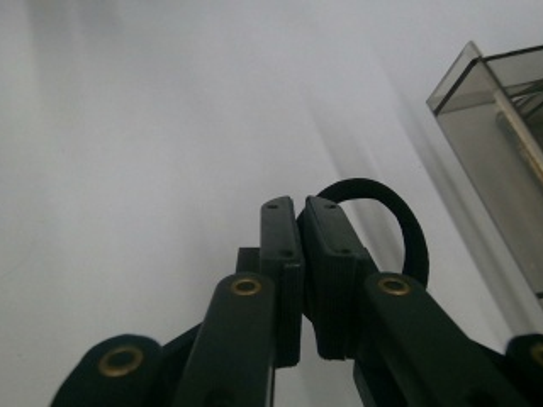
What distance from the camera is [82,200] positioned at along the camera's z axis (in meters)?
0.141

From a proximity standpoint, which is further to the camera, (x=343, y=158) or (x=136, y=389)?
(x=343, y=158)

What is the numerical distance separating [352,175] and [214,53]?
9.1 cm

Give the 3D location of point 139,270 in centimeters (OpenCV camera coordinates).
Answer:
(-4.8, 2.4, 13.3)

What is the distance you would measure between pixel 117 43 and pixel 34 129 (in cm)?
5.9

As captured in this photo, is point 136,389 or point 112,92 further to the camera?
point 112,92

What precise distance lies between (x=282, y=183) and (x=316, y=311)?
0.276 ft

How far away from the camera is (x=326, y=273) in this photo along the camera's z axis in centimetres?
7.5

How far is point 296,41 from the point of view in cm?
19.5

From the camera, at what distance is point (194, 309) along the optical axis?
13.0 centimetres

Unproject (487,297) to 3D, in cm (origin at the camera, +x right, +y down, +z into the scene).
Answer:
(8.7, 3.8, 14.8)

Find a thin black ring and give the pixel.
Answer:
(409, 229)

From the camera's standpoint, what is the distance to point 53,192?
14.1cm

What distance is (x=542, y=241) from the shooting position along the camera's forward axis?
0.163 m

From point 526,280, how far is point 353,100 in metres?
0.110

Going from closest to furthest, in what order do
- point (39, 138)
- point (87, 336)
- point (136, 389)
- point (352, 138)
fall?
point (136, 389) < point (87, 336) < point (39, 138) < point (352, 138)

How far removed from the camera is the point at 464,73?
12.3cm

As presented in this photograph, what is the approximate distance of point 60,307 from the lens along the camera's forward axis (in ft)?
0.407
